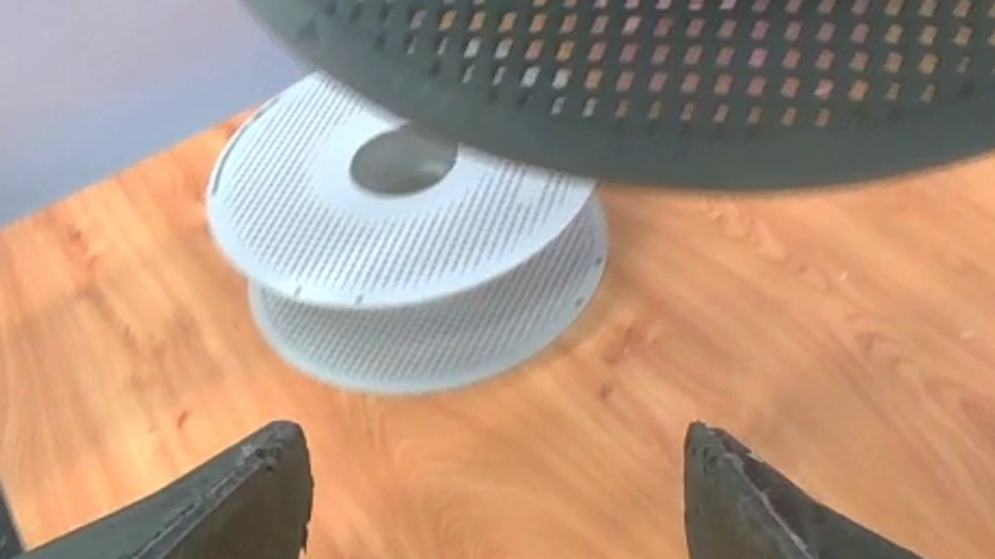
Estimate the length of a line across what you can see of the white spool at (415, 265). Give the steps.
Real size ≈ 19.3 cm
Endpoints: (209, 183), (566, 325)
Size in pixels = √((566 − 209)² + (325 − 183)²) = 384 px
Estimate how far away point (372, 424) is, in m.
0.442
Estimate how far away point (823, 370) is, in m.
0.433
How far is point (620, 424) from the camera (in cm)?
42.7
